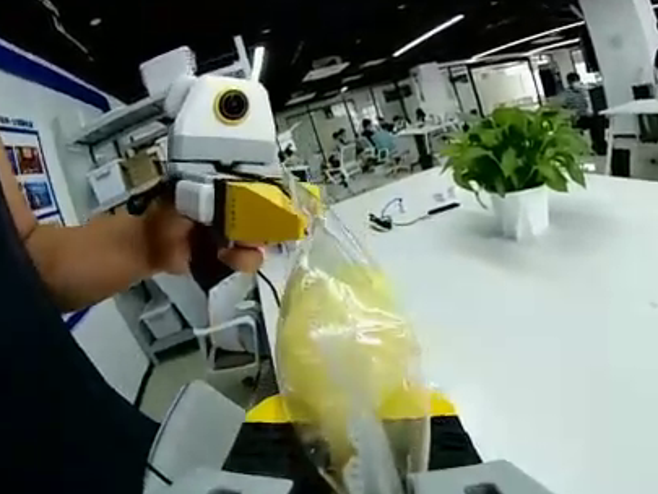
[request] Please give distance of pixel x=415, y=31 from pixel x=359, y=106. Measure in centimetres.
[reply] Roughly 169.0 cm.
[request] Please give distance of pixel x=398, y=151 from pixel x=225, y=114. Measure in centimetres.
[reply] Roughly 590.7 cm.
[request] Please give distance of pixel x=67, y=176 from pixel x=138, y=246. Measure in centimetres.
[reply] Roughly 243.6 cm.
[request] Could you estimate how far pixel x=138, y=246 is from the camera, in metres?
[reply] Somewhere near 0.309 m.
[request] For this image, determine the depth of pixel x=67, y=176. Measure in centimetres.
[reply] Its depth is about 193.6 cm.
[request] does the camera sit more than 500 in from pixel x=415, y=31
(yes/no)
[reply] no
